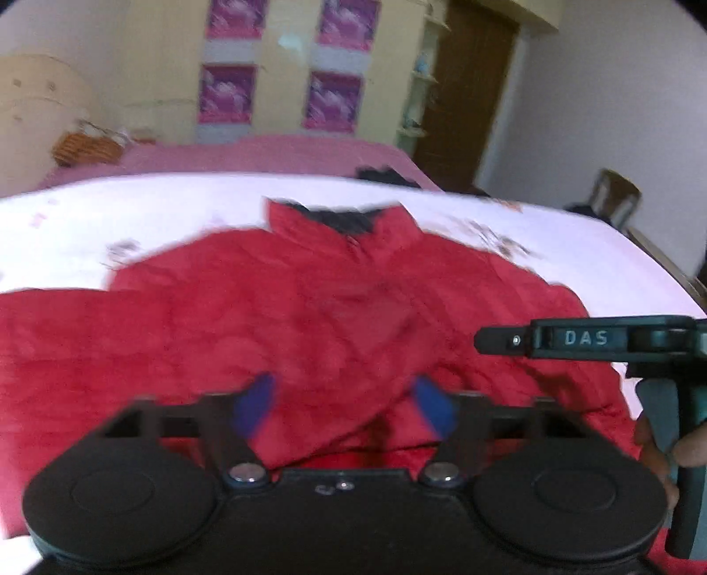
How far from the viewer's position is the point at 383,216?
1.179 ft

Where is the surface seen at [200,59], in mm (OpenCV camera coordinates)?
(-939, -1561, 1534)

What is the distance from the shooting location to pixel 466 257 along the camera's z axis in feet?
1.123

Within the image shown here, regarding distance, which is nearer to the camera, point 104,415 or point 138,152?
point 104,415

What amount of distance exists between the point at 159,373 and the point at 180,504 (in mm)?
134

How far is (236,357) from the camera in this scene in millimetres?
172

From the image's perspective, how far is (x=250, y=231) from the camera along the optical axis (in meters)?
0.282

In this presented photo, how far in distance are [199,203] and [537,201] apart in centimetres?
286.2

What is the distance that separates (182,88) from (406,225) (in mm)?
2159

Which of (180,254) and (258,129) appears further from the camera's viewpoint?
(258,129)

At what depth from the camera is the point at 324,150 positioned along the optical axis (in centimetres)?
153.4

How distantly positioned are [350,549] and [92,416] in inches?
6.61

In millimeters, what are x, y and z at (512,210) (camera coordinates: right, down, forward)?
(326, -184, 579)

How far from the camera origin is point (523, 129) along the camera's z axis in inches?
95.87

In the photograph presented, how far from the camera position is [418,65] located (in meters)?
2.155

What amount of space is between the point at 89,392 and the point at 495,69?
345.1 cm

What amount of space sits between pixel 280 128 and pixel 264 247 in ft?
6.926

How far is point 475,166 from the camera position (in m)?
2.966

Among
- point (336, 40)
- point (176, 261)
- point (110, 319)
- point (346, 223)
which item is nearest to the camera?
point (110, 319)

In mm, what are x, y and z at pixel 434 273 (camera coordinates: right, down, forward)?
(81, -28, 301)

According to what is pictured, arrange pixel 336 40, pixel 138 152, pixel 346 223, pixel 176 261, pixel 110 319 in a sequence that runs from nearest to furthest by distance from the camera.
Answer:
pixel 110 319
pixel 176 261
pixel 346 223
pixel 138 152
pixel 336 40

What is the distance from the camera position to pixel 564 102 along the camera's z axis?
1.898m

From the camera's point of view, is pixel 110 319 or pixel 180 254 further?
pixel 180 254
